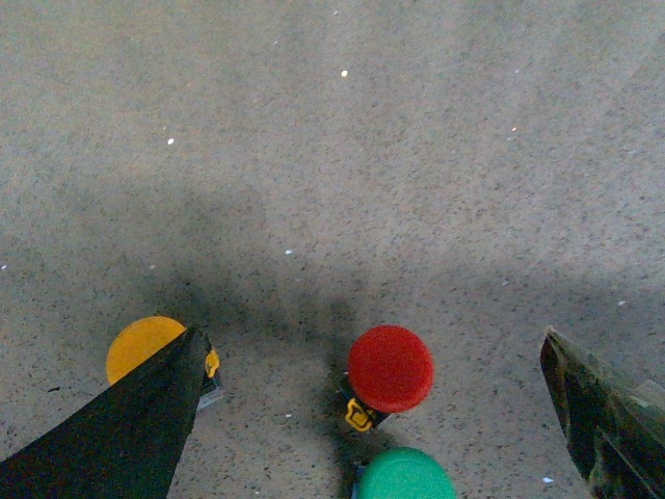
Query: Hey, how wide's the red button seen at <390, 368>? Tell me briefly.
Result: Probably around 0.036 m.
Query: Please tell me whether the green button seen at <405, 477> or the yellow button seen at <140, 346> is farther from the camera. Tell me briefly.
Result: The more distant is the yellow button.
